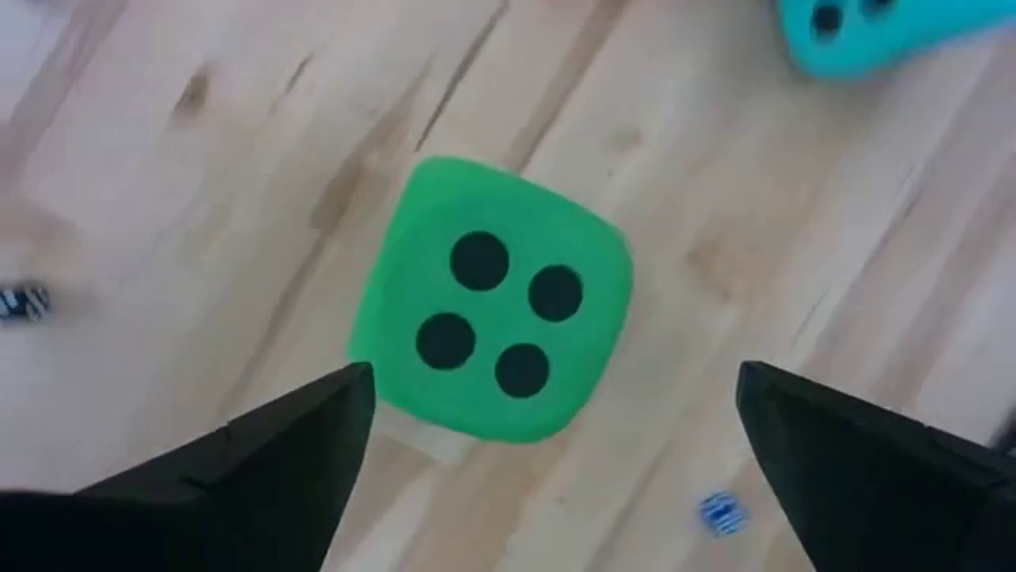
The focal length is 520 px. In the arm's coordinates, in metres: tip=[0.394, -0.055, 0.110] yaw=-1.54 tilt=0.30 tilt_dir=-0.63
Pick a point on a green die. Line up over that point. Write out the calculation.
Green die: at (499, 294)
Spot straight below the gripper: (519, 337)
Gap right in the picture ≈ -0.006 m
Gap up in the picture ≈ 0.013 m
Picture right, in the arm's axes = (cos(yaw), sin(yaw)) = (cos(-1.54), sin(-1.54)) = (0.031, -1.000)
Picture up, in the arm's axes = (-sin(yaw), cos(yaw)) = (1.000, 0.031)
Move = gap right × picture right + gap up × picture up = -0.006 × (0.031, -1.000) + 0.013 × (1.000, 0.031) = (0.013, 0.006) m
Target = tip + move = (0.394, -0.055) + (0.013, 0.006) = (0.407, -0.049) m
Length of the move = √(0.013² + 0.006²) = 0.014 m
Lined up before the move (within 0.02 m)? 0.014 < 0.02, so yes
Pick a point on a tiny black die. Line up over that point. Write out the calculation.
Tiny black die: at (23, 296)
Spot straight below the gripper: (519, 337)
Gap right in the picture ≈ -0.176 m
Gap up in the picture ≈ 0.008 m
Picture right, in the arm's axes = (cos(yaw), sin(yaw)) = (cos(-1.54), sin(-1.54)) = (0.031, -1.000)
Picture up, in the arm's axes = (-sin(yaw), cos(yaw)) = (1.000, 0.031)
Move = gap right × picture right + gap up × picture up = -0.176 × (0.031, -1.000) + 0.008 × (1.000, 0.031) = (0.003, 0.176) m
Target = tip + move = (0.394, -0.055) + (0.003, 0.176) = (0.397, 0.121) m
Length of the move = √(0.003² + 0.176²) = 0.176 m
Lined up before the move (within 0.02 m)? 0.176 ≥ 0.02, so no
